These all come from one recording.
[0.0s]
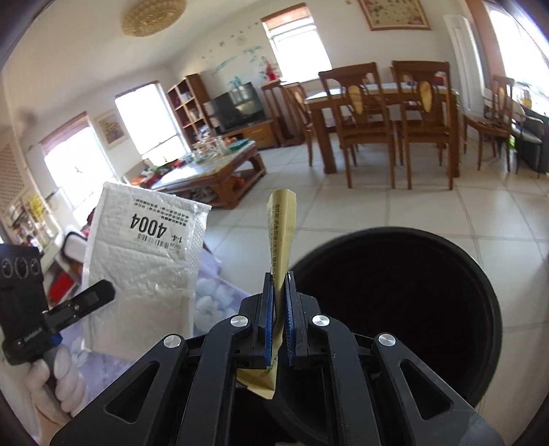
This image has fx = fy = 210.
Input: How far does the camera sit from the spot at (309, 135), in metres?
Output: 2.06 meters
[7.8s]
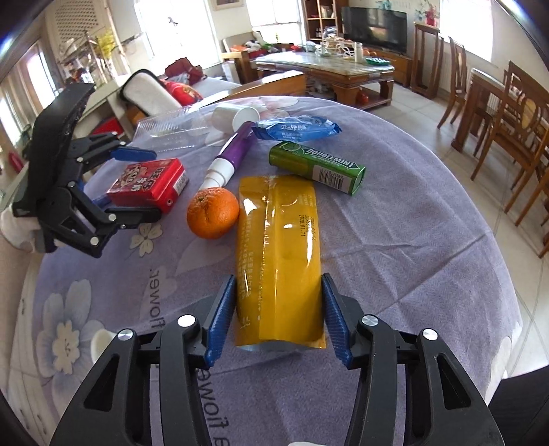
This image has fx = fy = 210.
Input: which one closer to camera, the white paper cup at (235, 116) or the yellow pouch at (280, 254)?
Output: the yellow pouch
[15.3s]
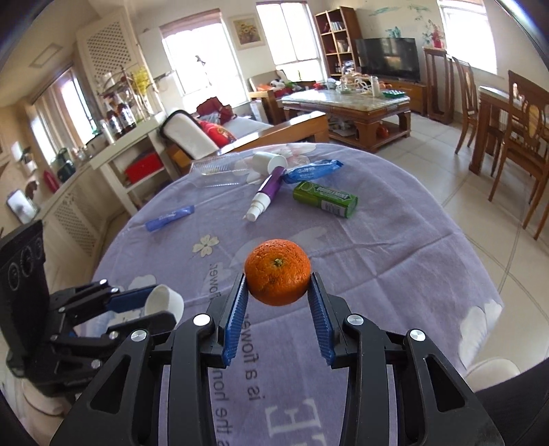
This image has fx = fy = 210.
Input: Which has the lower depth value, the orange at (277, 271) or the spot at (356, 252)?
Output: the orange at (277, 271)
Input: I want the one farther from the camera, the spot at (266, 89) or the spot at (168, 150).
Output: the spot at (266, 89)
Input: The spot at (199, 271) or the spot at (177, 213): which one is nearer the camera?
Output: the spot at (199, 271)
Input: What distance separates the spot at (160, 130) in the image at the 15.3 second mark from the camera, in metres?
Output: 0.89 meters
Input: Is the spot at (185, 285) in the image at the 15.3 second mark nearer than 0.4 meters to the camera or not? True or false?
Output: true
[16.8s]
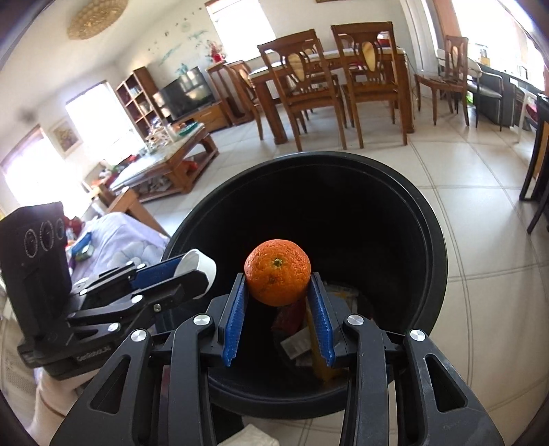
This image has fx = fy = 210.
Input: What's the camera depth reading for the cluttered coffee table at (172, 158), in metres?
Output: 1.77 meters
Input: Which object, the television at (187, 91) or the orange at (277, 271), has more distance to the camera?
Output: the television
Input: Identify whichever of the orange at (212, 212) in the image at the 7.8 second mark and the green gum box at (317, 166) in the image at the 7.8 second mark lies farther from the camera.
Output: the green gum box
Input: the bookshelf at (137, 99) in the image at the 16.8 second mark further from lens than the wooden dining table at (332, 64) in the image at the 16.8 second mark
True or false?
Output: true
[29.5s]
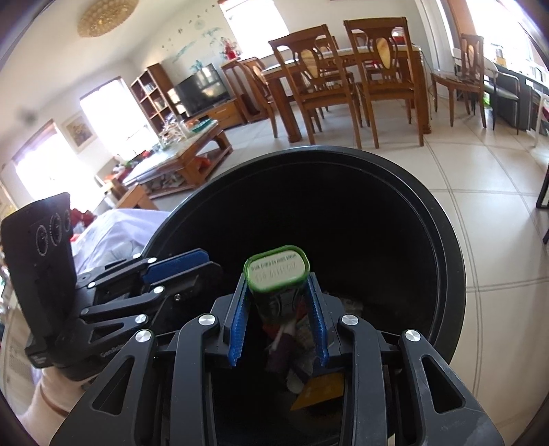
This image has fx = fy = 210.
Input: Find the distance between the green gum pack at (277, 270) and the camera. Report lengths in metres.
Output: 0.11 meters
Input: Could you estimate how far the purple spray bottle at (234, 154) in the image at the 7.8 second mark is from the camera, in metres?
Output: 0.19 meters
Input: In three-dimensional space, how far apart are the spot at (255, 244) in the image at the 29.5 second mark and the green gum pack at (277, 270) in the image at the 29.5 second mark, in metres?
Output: 0.17 meters
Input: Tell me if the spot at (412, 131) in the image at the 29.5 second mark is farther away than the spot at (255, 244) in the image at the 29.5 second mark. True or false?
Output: true
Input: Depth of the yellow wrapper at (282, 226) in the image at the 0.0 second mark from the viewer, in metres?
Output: 0.12 meters
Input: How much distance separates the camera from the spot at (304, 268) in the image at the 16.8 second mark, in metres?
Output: 0.12 meters
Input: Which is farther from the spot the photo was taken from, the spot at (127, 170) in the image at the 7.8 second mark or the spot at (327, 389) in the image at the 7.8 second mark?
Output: the spot at (127, 170) in the image at the 7.8 second mark
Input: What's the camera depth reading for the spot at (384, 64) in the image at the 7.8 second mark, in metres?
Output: 1.33 meters
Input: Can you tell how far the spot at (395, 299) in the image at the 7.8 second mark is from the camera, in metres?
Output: 0.11 meters
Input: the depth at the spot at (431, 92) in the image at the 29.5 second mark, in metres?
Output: 1.58 meters
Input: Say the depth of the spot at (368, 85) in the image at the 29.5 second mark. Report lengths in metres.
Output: 1.15 meters
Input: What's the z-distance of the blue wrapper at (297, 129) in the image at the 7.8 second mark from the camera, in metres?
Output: 0.18 meters
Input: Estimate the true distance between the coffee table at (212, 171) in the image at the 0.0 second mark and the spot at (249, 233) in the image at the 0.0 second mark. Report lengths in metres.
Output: 0.74 meters
